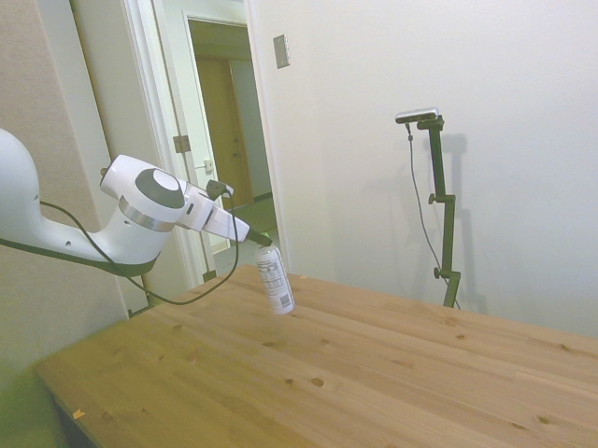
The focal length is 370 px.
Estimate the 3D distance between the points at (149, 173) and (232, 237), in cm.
18.3
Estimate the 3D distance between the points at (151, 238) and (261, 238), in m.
0.26
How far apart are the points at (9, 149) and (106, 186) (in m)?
0.20
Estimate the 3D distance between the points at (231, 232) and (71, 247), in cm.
25.4
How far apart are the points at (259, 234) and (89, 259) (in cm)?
33.2
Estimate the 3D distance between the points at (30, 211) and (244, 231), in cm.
33.4
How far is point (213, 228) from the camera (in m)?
0.68
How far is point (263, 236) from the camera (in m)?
0.81
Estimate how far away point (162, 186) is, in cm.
59.6
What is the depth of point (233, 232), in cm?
69.0
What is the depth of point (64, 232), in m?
0.54
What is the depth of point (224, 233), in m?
0.68
